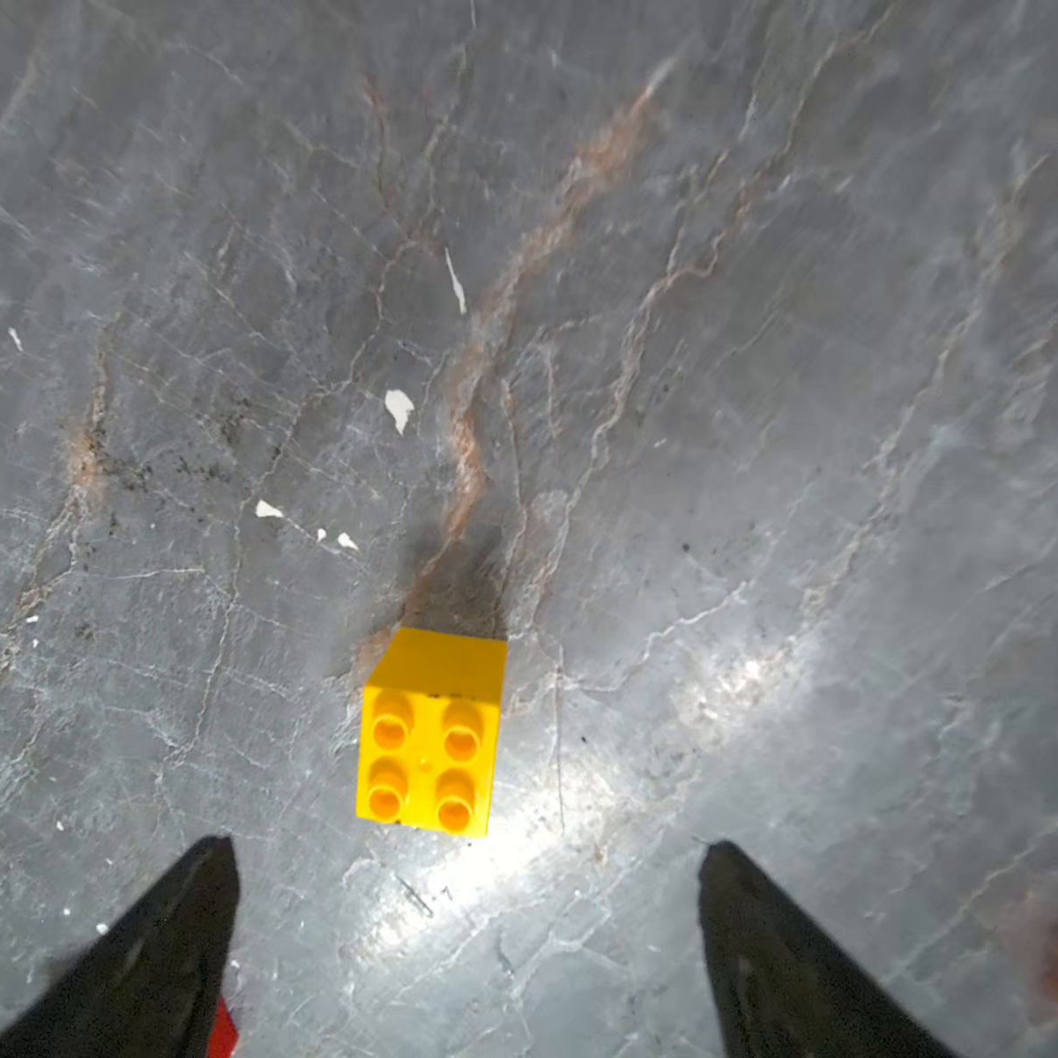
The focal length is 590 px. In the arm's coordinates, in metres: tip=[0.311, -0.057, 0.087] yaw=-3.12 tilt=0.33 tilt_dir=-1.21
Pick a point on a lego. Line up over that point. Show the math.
Lego: at (437, 681)
Going straight down, the gripper lands at: (499, 737)
Offset right in the image: about -0.015 m
Offset up in the image: about 0.010 m
Image right, in the arm's axes = (cos(yaw), sin(yaw)) = (cos(-3.12), sin(-3.12)) = (-1.000, -0.022)
Image up, in the arm's axes = (-sin(yaw), cos(yaw)) = (0.022, -1.000)
Move = offset right * image right + offset up * image up = -0.015 * (-1.000, -0.022) + 0.010 * (0.022, -1.000) = (0.015, -0.010) m
New position = tip + move = (0.311, -0.057) + (0.015, -0.010) = (0.326, -0.067) m
Distance to move = sqrt(0.015^2 + (-0.010)^2) = 0.018 m
Lined up to begin with (within 0.02 m)? 0.018 < 0.02, so yes
